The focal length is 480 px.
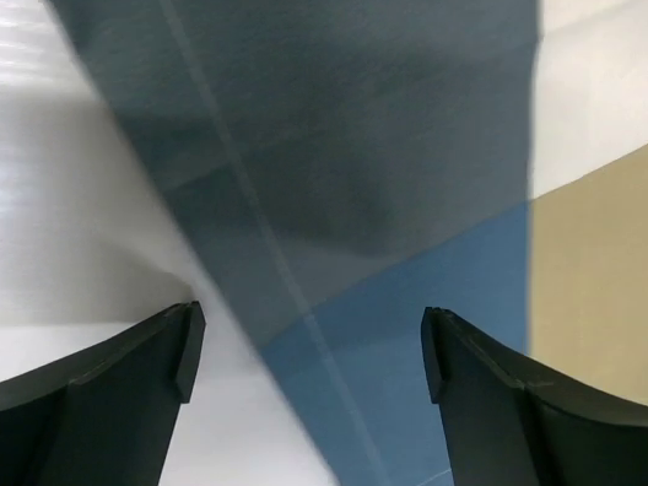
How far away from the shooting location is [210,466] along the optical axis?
19.4 cm

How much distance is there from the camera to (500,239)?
0.173 meters

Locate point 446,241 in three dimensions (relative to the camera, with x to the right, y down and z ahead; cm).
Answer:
(4.2, -0.1, 16.5)

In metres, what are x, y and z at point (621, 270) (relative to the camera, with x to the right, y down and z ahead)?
(0.131, 0.012, 0.209)

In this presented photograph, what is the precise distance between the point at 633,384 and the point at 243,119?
0.287 meters

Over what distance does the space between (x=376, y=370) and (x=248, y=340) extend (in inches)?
2.30

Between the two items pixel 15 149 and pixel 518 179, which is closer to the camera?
pixel 15 149

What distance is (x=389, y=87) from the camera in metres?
0.127

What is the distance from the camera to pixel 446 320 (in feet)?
0.423

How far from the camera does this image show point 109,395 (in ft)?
0.312

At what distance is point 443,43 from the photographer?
12.5cm

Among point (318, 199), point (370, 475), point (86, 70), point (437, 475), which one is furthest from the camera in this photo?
point (437, 475)

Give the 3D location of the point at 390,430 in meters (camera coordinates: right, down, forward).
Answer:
(0.031, 0.087, 0.220)

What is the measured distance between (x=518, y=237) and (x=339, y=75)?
95mm

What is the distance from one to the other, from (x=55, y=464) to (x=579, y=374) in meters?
0.253

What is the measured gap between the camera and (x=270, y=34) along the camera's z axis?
11.1 cm

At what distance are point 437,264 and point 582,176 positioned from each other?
0.059 m

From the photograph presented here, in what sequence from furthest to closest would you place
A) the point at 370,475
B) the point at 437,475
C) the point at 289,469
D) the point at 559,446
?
the point at 437,475 → the point at 370,475 → the point at 289,469 → the point at 559,446

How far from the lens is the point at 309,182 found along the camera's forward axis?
0.135 m

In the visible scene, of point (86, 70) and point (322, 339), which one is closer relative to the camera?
point (86, 70)

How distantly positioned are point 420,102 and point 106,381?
4.04 inches

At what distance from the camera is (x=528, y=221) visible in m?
0.173
